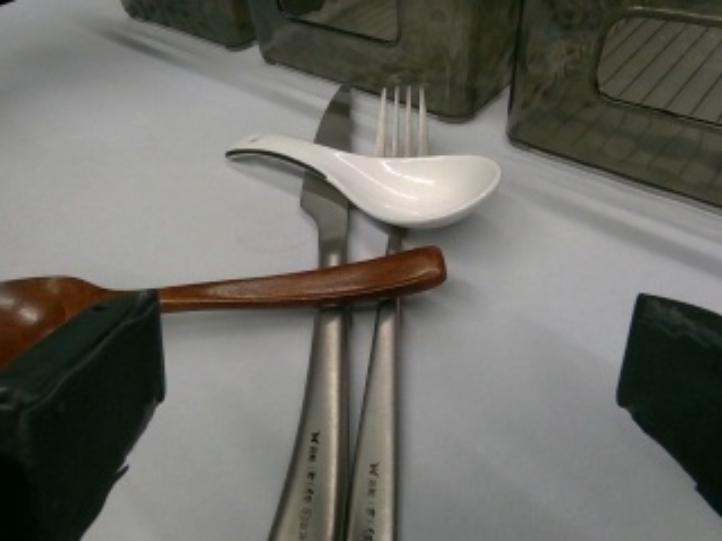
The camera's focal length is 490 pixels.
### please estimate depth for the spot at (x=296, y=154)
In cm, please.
roughly 20.4 cm

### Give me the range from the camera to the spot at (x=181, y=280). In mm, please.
roughly 182 mm

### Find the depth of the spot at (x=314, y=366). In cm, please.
roughly 14.7 cm

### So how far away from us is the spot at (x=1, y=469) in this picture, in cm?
roughly 5.1 cm

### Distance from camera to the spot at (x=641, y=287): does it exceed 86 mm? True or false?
true

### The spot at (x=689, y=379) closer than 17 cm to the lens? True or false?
true

